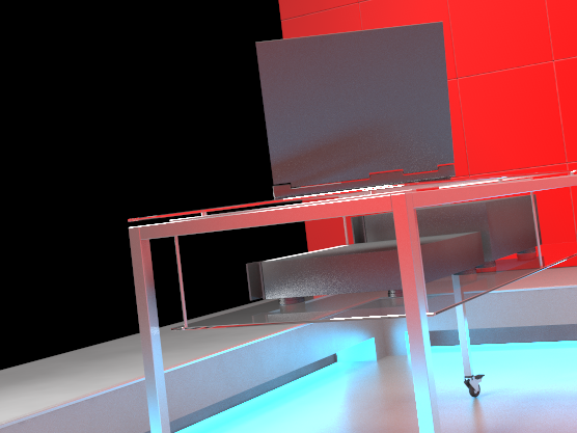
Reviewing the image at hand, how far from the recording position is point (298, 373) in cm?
379

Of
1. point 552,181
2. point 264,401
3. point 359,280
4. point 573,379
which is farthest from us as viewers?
point 264,401

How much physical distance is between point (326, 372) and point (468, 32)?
6.20ft

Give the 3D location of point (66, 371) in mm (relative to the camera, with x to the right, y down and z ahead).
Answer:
(-708, 494, 3040)

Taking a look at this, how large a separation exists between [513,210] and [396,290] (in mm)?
696

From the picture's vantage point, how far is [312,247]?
5124mm

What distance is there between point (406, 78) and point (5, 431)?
4.33ft

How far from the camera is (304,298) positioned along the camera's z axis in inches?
76.0

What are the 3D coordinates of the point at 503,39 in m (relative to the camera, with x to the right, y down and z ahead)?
(1.07, -0.88, 4.48)

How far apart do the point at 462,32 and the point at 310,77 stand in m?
3.14

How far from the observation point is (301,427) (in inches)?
115

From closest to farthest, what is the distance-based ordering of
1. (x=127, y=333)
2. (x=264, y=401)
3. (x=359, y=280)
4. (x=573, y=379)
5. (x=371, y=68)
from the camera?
(x=371, y=68), (x=359, y=280), (x=573, y=379), (x=264, y=401), (x=127, y=333)

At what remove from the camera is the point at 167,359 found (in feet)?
9.84

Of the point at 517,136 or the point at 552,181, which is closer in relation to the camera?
the point at 552,181

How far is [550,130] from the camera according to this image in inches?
173

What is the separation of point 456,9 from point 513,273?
291 cm

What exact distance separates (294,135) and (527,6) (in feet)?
10.2

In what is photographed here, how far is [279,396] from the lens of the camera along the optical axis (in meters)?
3.46

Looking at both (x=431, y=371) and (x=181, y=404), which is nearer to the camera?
(x=431, y=371)

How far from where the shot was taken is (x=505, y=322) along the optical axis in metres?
3.75

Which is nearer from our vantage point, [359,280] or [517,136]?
[359,280]

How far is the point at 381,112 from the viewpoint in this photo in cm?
166

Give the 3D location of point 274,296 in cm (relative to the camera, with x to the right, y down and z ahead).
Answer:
(-3, 16, 191)
